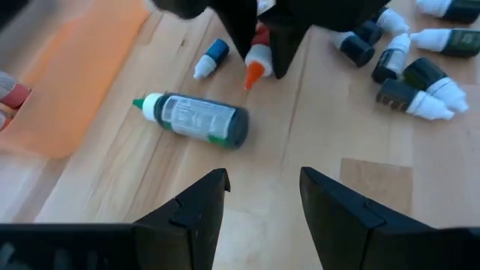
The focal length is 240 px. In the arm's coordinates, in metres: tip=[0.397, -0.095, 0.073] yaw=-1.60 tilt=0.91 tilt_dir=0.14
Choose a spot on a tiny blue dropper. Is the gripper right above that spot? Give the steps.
Tiny blue dropper: at (211, 58)
Where the gripper would land: (278, 217)
Error right in the picture ≈ -0.053 m
Error up in the picture ≈ 0.154 m
Picture right, in the arm's axes = (cos(yaw), sin(yaw)) = (cos(-1.60), sin(-1.60)) = (-0.029, -1.000)
Picture up, in the arm's axes = (-sin(yaw), cos(yaw)) = (1.000, -0.029)
Move = error right × picture right + error up × picture up = -0.053 × (-0.029, -1.000) + 0.154 × (1.000, -0.029) = (0.156, 0.049) m
New position = tip + move = (0.397, -0.095) + (0.156, 0.049) = (0.553, -0.046) m
Distance to move = √(0.156² + 0.049²) = 0.164 m
Lined up (within 0.02 m)? 0.164 ≥ 0.02, so no
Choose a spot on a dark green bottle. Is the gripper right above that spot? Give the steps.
Dark green bottle: at (199, 119)
Where the gripper would land: (278, 217)
Error right in the picture ≈ -0.053 m
Error up in the picture ≈ 0.070 m
Picture right, in the arm's axes = (cos(yaw), sin(yaw)) = (cos(-1.60), sin(-1.60)) = (-0.029, -1.000)
Picture up, in the arm's axes = (-sin(yaw), cos(yaw)) = (1.000, -0.029)
Move = error right × picture right + error up × picture up = -0.053 × (-0.029, -1.000) + 0.070 × (1.000, -0.029) = (0.072, 0.051) m
New position = tip + move = (0.397, -0.095) + (0.072, 0.051) = (0.469, -0.044) m
Distance to move = √(0.072² + 0.051²) = 0.088 m
Lined up (within 0.02 m)? 0.088 ≥ 0.02, so no
